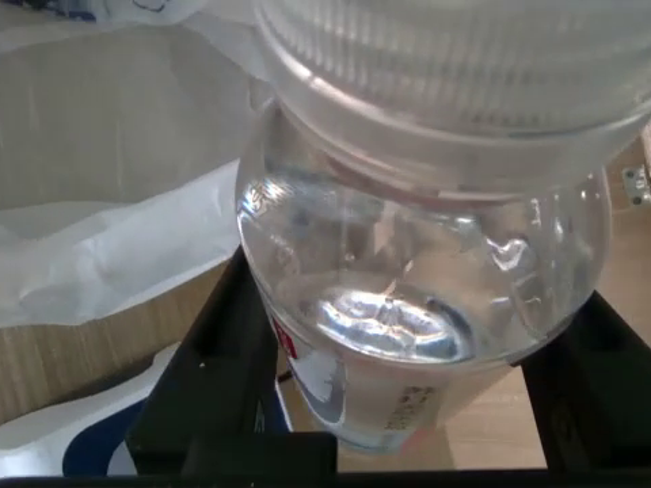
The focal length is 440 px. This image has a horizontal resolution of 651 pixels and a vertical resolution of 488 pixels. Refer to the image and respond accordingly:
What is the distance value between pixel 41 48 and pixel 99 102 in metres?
0.034

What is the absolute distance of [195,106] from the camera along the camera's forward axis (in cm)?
28.9

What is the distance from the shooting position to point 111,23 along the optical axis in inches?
10.00

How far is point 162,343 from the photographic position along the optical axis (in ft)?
0.826

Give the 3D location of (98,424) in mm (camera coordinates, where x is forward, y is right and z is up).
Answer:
(164, -82, -65)

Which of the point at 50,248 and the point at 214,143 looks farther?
the point at 214,143

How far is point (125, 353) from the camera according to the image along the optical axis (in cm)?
23.6

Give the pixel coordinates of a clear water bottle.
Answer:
(419, 258)

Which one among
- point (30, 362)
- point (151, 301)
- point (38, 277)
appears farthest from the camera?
point (151, 301)

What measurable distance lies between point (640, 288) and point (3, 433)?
0.396m

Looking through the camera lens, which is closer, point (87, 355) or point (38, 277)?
point (38, 277)

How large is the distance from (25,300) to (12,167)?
9.3 cm

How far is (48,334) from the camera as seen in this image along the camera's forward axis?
211 millimetres

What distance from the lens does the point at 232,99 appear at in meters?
0.310

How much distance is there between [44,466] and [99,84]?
0.191 meters

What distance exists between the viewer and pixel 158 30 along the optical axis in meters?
0.275

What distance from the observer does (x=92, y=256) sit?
0.166m

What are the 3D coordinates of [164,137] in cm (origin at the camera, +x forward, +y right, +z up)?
(27.1, -9.6, 6.4)
